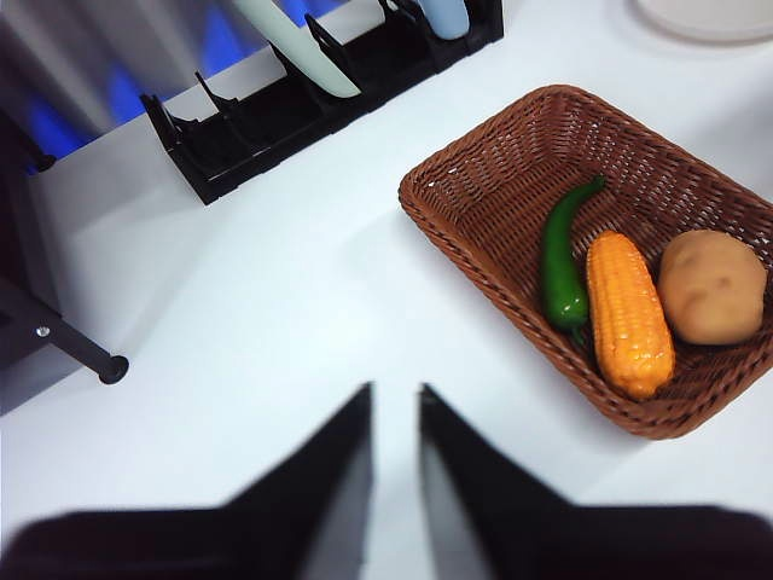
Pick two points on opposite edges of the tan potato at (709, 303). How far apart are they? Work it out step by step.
Physical span ~ 8.0 cm
Opposite edges: (704, 344), (718, 233)
Apparent span = sqrt((718 - 704)**2 + (344 - 233)**2) = 112 px
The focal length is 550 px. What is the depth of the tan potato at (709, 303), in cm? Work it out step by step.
Depth = focal length * physical span / apparent span = 550 * 8.0 / 112 = 39.3 cm
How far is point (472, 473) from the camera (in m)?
0.086
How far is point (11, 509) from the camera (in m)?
0.460
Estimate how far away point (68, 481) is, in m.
0.463
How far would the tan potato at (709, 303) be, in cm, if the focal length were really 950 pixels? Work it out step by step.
Depth = focal length * physical span / apparent span = 950 * 8.0 / 112 = 67.9 cm
